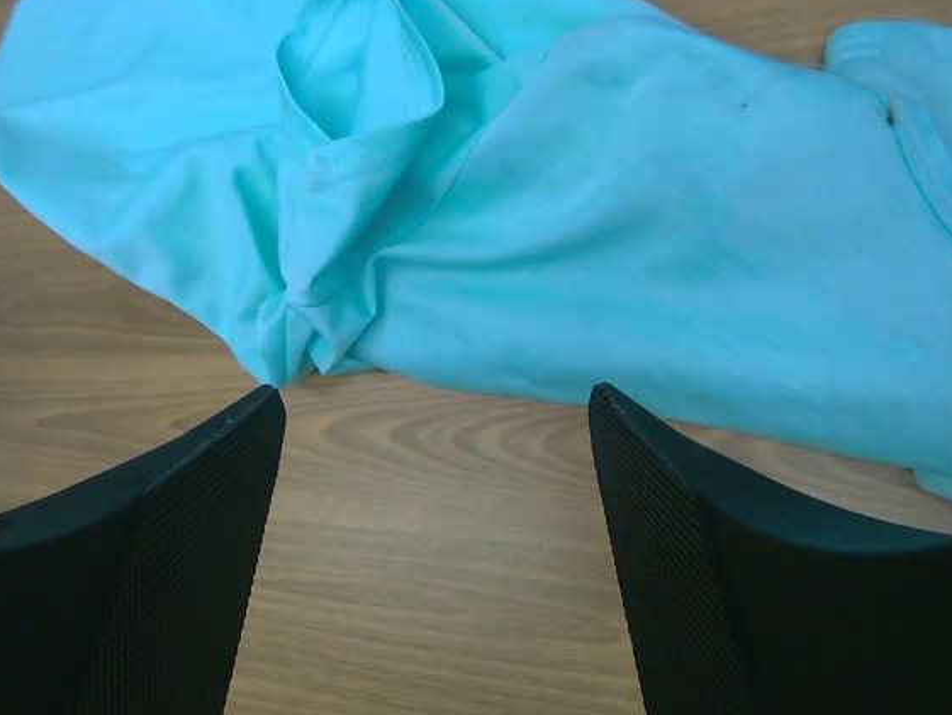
How much more forward travel do the fingers need to be level with the teal cloth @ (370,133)? Answer in centimeters. Round it.
=> Roughly 13 centimeters.
Please say if the teal cloth is on the left or right of the tool.
=> Left.
